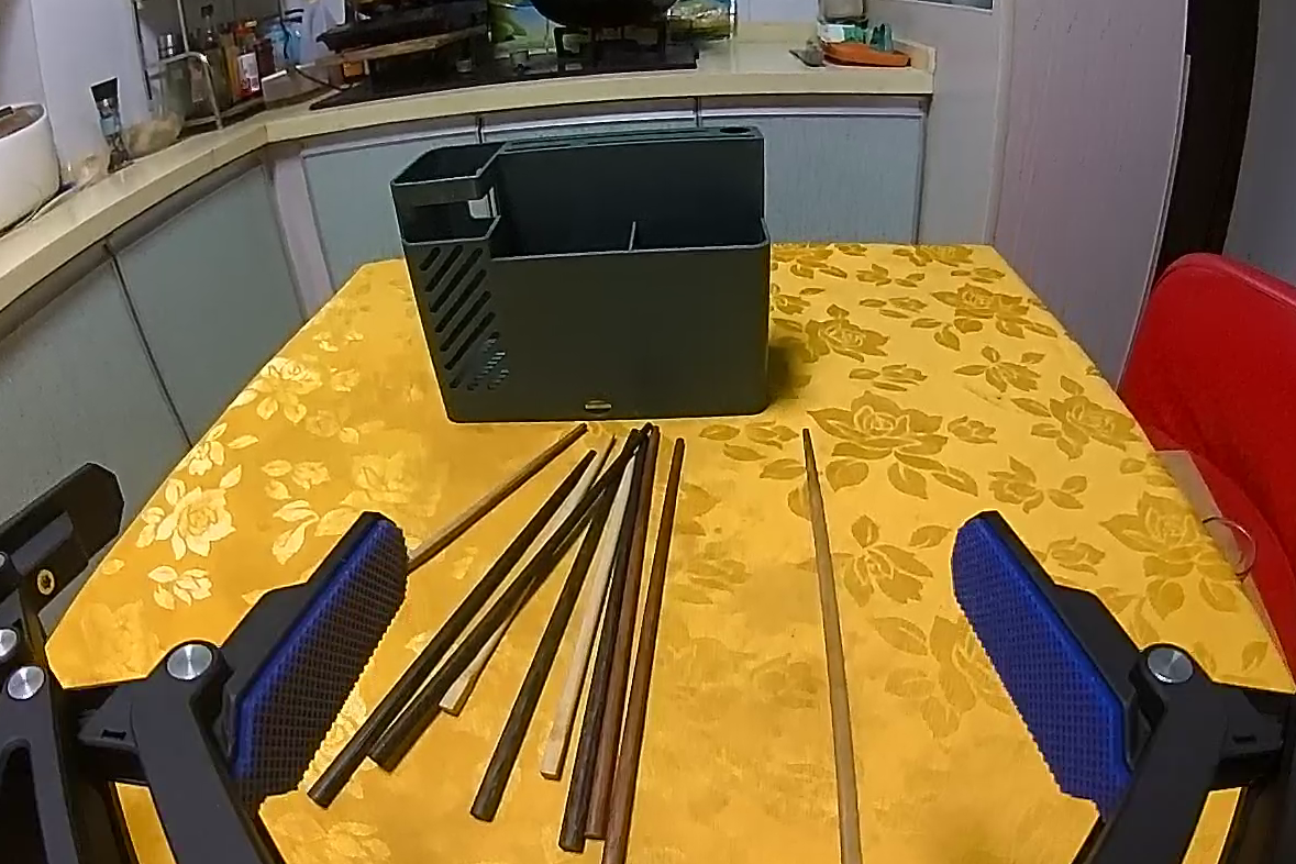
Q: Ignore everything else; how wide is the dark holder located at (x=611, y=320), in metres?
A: Best guess: 0.21 m.
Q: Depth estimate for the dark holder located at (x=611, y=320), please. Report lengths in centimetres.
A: I'd estimate 39 cm.
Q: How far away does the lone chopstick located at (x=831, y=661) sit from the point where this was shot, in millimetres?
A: I'd estimate 259 mm.
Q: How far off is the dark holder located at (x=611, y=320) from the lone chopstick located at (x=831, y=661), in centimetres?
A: Looks like 22 cm.
